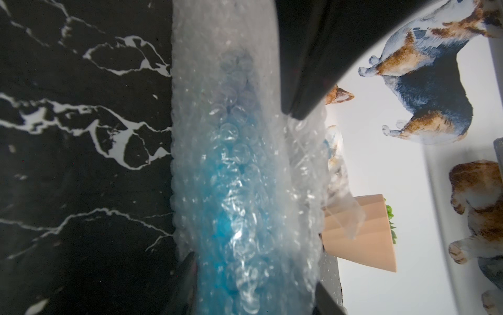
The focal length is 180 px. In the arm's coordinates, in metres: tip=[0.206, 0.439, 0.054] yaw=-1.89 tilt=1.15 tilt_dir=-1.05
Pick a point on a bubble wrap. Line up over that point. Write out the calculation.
Bubble wrap: at (245, 177)
Where the gripper would land: (196, 252)
Offset right in the image ≈ -0.018 m (measured in the arm's xy plane; from this camera angle, the point appears right of the landing spot)
Offset up in the image ≈ 0.038 m
Image right, in the arm's axes = (cos(yaw), sin(yaw)) = (cos(-1.89), sin(-1.89)) = (-0.314, -0.949)
Image up, in the arm's axes = (-sin(yaw), cos(yaw)) = (0.949, -0.314)
Move = offset right · image right + offset up · image up = -0.018 · (-0.314, -0.949) + 0.038 · (0.949, -0.314) = (0.042, 0.005) m
Target = tip + move = (0.206, 0.439) + (0.042, 0.005) = (0.248, 0.444) m
Length of the move = √(0.042² + 0.005²) = 0.042 m
Lined up already (within 0.02 m)? 0.042 ≥ 0.02, so no
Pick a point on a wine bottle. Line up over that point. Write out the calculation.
Wine bottle: at (228, 232)
Where the gripper would land: (196, 252)
Offset right in the image ≈ -0.023 m (measured in the arm's xy plane; from this camera angle, the point appears right of the landing spot)
Offset up in the image ≈ 0.016 m
Image right, in the arm's axes = (cos(yaw), sin(yaw)) = (cos(-1.89), sin(-1.89)) = (-0.314, -0.949)
Image up, in the arm's axes = (-sin(yaw), cos(yaw)) = (0.949, -0.314)
Move = offset right · image right + offset up · image up = -0.023 · (-0.314, -0.949) + 0.016 · (0.949, -0.314) = (0.022, 0.017) m
Target = tip + move = (0.206, 0.439) + (0.022, 0.017) = (0.228, 0.456) m
Length of the move = √(0.022² + 0.017²) = 0.028 m
Lined up already (within 0.02 m)? 0.028 ≥ 0.02, so no
